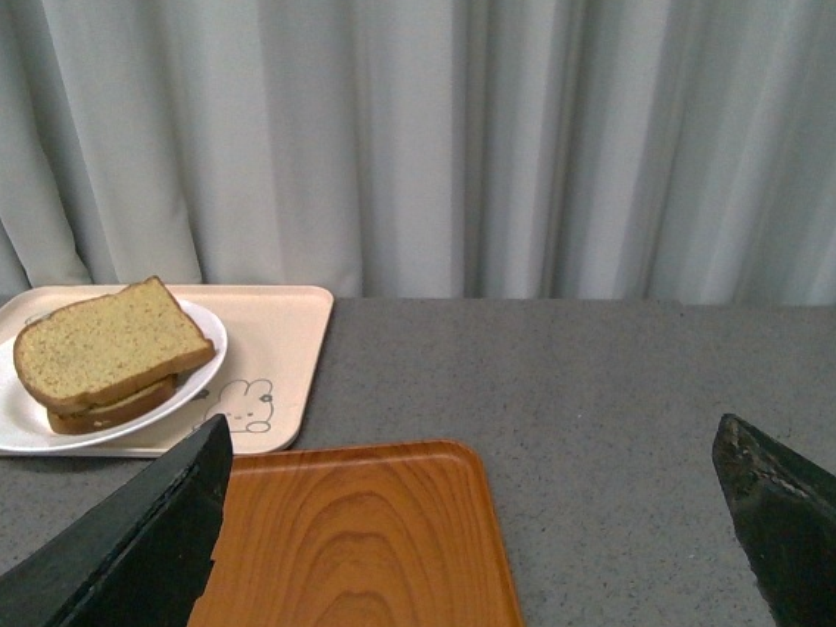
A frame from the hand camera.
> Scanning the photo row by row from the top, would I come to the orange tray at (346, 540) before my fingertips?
No.
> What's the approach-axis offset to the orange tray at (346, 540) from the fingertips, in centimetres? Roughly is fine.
Roughly 19 centimetres ahead of the tips.
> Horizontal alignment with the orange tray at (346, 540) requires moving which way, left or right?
Left, judging by the image.
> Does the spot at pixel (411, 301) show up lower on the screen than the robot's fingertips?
No.
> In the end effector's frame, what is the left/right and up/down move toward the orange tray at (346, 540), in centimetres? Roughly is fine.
You'd move 6 centimetres to the left and 28 centimetres down.
